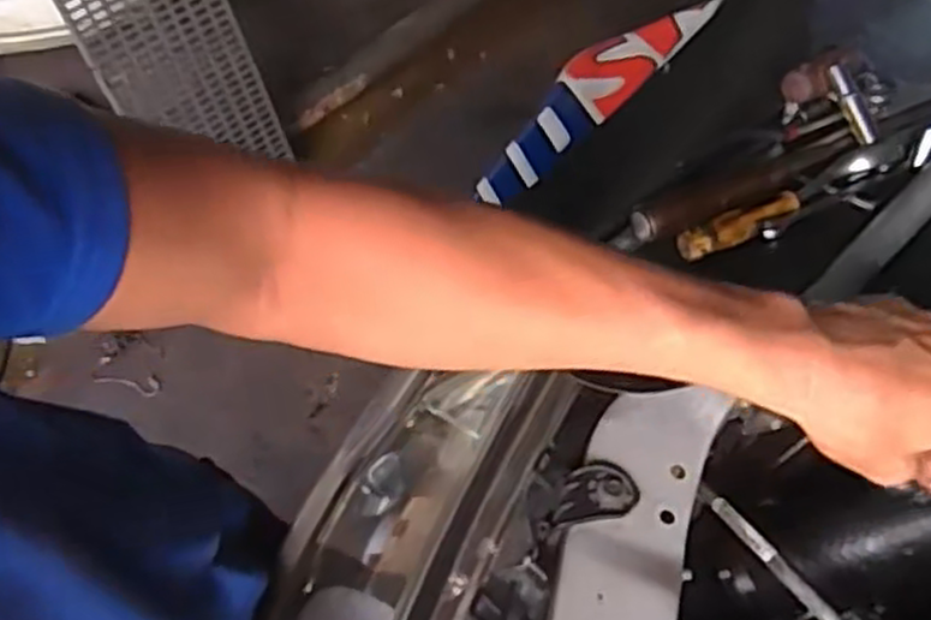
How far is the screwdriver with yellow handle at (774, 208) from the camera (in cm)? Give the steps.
Opposite edges: (683, 259), (896, 156)
Actual span ≈ 16.9 cm
Span in the image = √((896 − 683)² + (259 − 156)²) = 237 px
Focal length ≈ 890 px
Distance from the camera = focal length × actual span / span in the image = 890 × 16.9 / 237 = 63.5 cm
